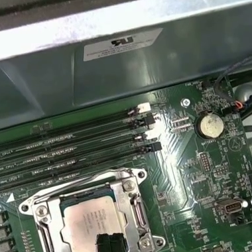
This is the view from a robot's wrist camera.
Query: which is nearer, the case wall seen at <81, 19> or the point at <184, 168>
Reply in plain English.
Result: The case wall seen at <81, 19> sits closer.
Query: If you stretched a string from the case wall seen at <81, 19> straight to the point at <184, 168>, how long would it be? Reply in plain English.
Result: Close to 18 centimetres.
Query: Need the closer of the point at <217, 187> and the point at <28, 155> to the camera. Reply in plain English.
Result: It looks like the point at <28, 155> is nearer.
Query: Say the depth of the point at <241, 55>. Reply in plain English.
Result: That's 20 centimetres.
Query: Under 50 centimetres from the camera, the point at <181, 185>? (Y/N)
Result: Y.
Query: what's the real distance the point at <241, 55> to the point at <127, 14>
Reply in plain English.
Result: I'd say 16 centimetres.
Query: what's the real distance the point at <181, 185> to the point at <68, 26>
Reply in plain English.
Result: I get 18 centimetres.
